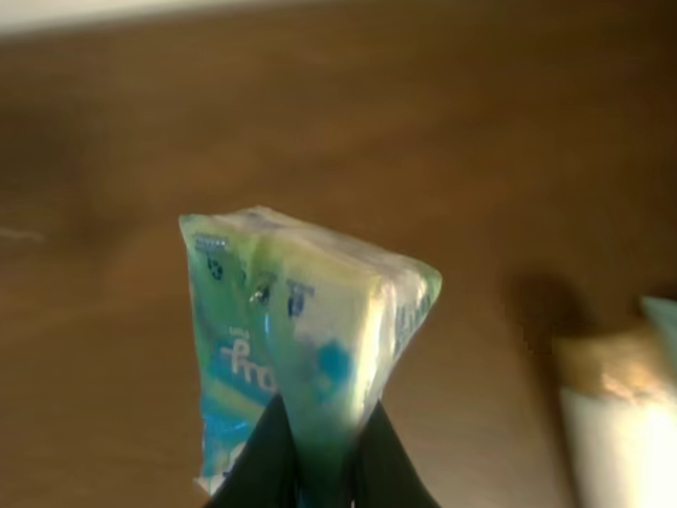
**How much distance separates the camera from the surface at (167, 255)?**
22.0 cm

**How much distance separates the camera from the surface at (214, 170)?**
23.2 cm

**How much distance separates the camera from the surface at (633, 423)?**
22.6 cm

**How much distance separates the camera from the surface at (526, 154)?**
28.3 cm

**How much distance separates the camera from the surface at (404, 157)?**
26.1 cm

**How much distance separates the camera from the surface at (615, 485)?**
23.2 cm

